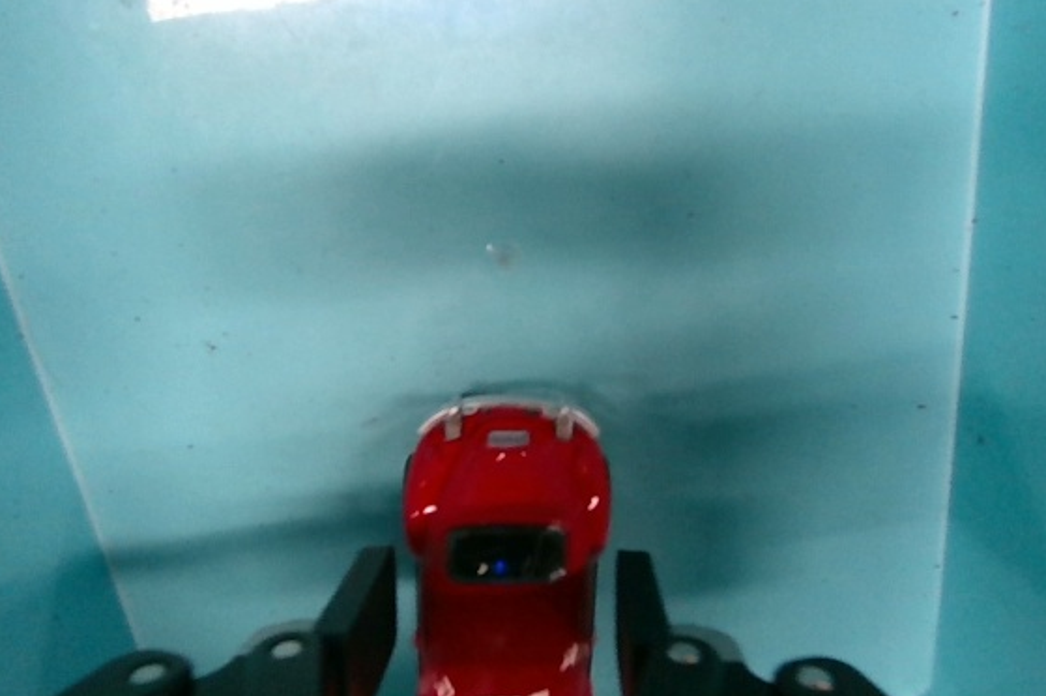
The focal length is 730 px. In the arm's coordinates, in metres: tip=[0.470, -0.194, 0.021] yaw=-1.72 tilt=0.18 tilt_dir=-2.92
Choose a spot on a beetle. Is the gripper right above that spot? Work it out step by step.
Beetle: at (504, 595)
Where the gripper would land: (508, 591)
Error right in the image ≈ -0.001 m
Error up in the image ≈ 0.012 m
Image right, in the arm's axes = (cos(yaw), sin(yaw)) = (cos(-1.72), sin(-1.72)) = (-0.149, -0.989)
Image up, in the arm's axes = (-sin(yaw), cos(yaw)) = (0.989, -0.149)
Move = error right · image right + error up · image up = -0.001 · (-0.149, -0.989) + 0.012 · (0.989, -0.149) = (0.012, -0.001) m
New position = tip + move = (0.470, -0.194) + (0.012, -0.001) = (0.482, -0.195) m
Length of the move = √(0.012² + (-0.001)²) = 0.012 m
Lined up (within 0.02 m)? 0.012 < 0.02, so yes
